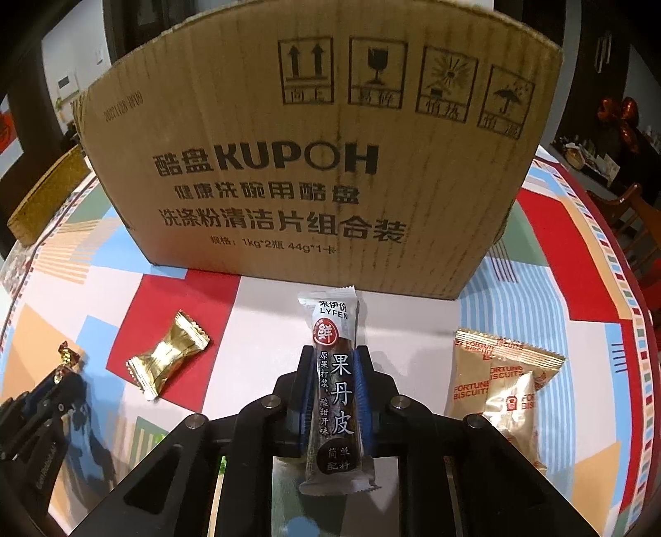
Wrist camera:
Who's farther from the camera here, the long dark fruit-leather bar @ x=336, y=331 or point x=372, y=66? the long dark fruit-leather bar @ x=336, y=331
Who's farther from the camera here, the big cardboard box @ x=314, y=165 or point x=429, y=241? point x=429, y=241
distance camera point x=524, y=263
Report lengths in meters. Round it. 0.17 meters
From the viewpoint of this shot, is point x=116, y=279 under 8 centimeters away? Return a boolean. false
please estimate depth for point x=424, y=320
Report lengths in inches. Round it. 6 inches
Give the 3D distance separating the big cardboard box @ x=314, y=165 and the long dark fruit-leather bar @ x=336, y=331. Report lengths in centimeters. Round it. 7 centimeters
